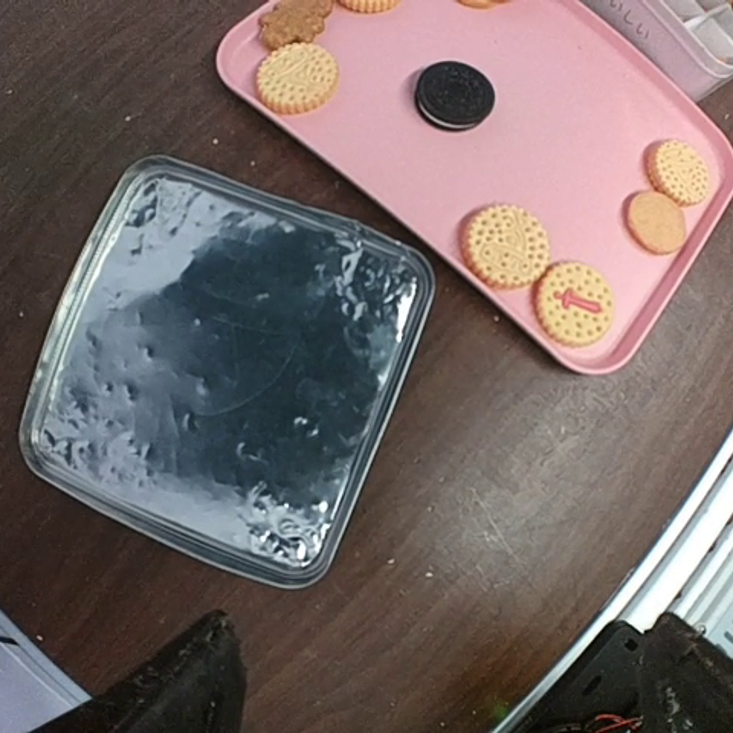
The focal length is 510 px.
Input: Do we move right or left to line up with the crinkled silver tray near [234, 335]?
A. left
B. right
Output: A. left
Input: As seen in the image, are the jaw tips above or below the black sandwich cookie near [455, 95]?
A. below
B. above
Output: A. below
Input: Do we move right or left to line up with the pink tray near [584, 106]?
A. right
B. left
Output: A. right
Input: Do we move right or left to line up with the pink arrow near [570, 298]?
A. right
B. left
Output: A. right
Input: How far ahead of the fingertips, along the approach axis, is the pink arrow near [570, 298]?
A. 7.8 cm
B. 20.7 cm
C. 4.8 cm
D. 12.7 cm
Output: B. 20.7 cm
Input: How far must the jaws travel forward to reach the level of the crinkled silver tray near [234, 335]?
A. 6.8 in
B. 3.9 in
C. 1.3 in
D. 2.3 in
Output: A. 6.8 in
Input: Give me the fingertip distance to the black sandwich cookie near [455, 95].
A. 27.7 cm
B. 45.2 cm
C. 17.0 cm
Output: A. 27.7 cm
